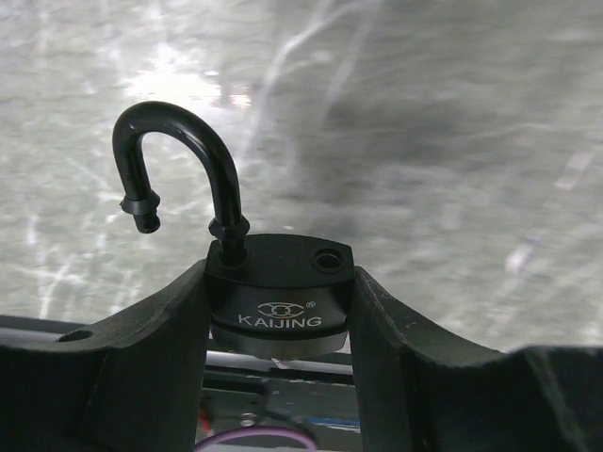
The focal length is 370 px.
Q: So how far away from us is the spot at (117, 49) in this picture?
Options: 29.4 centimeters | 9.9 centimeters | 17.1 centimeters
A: 17.1 centimeters
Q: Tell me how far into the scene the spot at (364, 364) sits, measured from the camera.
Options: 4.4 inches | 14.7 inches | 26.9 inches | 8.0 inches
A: 4.4 inches
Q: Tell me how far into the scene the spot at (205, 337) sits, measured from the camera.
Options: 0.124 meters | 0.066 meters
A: 0.124 meters
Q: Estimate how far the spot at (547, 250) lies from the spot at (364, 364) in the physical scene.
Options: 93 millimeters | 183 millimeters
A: 183 millimeters
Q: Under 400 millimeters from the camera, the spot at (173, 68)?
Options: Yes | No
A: Yes
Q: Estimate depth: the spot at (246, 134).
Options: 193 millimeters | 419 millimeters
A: 193 millimeters
